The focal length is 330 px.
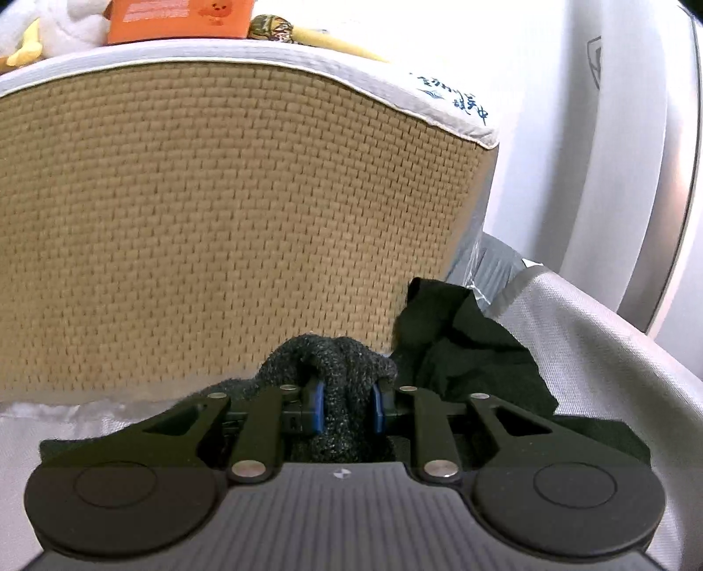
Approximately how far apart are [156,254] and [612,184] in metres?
1.033

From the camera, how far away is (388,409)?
0.108 m

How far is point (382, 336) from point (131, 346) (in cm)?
42.1

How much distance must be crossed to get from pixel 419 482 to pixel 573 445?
0.040 m

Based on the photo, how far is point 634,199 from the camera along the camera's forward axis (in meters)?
0.630

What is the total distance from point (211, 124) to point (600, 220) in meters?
0.946

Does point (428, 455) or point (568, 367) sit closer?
point (428, 455)

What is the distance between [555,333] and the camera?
1.636 feet

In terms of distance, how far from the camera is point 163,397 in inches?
15.27

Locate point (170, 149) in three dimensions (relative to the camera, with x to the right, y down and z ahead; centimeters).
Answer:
(-21.2, -16.2, 29.5)

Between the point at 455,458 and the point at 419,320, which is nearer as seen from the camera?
the point at 455,458

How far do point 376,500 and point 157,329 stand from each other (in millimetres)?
400

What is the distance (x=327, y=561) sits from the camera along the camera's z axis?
4.0 centimetres

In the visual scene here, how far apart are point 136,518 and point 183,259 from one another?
363mm

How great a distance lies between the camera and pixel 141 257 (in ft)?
1.047

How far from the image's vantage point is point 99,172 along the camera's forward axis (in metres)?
0.252

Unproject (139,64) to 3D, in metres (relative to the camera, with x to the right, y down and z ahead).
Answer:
(-0.241, -0.251, 0.227)

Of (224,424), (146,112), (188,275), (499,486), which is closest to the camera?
(499,486)

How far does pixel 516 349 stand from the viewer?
1.670 feet

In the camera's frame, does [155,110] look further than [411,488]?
Yes

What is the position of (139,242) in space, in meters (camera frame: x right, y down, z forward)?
(-0.255, -0.061, 0.312)

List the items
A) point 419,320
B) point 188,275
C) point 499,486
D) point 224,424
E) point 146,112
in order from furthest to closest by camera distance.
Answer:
point 419,320 → point 188,275 → point 146,112 → point 224,424 → point 499,486

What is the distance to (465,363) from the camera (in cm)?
48.7
